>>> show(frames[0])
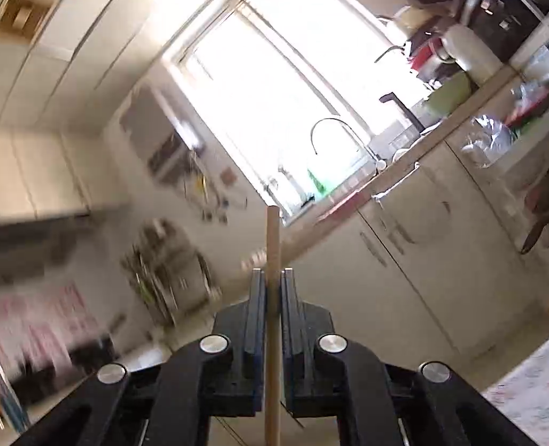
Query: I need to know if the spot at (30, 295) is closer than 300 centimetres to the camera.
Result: Yes
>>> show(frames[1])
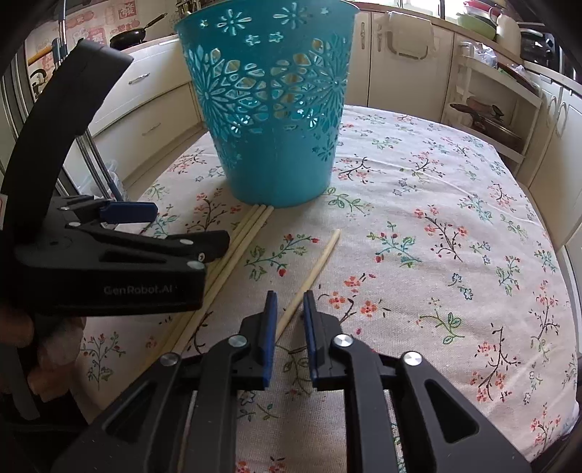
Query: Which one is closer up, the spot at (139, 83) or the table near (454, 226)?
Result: The table near (454, 226)
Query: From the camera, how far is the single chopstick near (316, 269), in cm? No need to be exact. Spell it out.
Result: Fourteen centimetres
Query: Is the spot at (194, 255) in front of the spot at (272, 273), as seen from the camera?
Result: Yes
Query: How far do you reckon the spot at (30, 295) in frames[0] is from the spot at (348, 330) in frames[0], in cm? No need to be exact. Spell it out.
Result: One hundred sixty-nine centimetres
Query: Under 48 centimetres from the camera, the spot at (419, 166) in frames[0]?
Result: No
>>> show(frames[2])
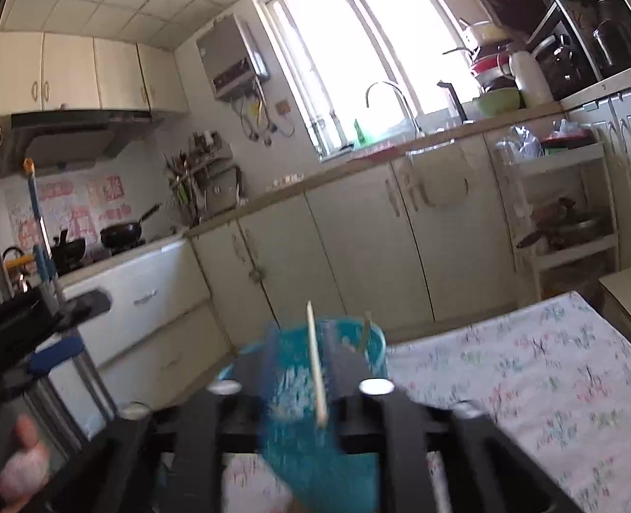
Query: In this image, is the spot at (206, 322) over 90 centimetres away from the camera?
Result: Yes
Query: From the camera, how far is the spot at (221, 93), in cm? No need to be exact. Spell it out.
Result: One hundred fifty-seven centimetres
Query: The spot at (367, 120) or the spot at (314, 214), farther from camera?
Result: The spot at (367, 120)
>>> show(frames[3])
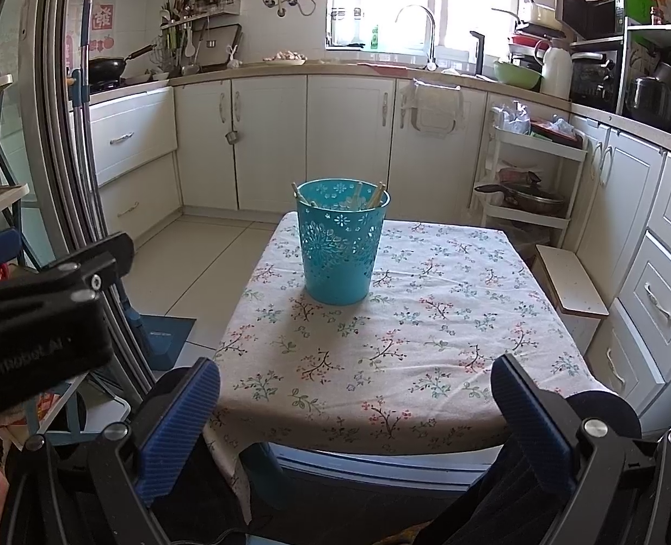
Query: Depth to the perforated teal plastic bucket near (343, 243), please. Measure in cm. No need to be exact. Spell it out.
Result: Forty-three centimetres
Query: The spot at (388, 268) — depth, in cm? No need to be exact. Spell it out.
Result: Fifty-eight centimetres
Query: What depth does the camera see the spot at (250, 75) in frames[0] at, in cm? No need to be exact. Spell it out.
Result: One hundred seventy-seven centimetres
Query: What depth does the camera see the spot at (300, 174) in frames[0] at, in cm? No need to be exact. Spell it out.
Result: One hundred seventy-two centimetres
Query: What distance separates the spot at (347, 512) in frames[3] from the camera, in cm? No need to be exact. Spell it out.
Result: Fifty-eight centimetres
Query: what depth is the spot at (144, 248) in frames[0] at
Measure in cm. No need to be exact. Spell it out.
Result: One hundred ninety-seven centimetres
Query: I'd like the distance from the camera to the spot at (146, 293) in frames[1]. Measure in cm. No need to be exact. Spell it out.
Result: Six centimetres
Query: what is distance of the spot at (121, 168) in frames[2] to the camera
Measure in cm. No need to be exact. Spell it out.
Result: One hundred sixty-nine centimetres
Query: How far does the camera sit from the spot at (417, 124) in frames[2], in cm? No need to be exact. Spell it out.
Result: One hundred thirty-three centimetres
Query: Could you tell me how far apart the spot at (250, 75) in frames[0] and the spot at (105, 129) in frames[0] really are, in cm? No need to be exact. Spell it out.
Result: One hundred eighteen centimetres
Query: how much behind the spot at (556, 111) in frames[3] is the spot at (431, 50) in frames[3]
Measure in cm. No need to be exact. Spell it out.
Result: Thirty-seven centimetres
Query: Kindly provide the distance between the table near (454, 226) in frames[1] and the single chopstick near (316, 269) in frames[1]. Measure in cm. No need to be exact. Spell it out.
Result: Thirteen centimetres
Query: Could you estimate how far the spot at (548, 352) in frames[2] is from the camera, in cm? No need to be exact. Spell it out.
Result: Twenty-eight centimetres
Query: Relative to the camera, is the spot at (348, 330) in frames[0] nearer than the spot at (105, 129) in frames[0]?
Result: Yes
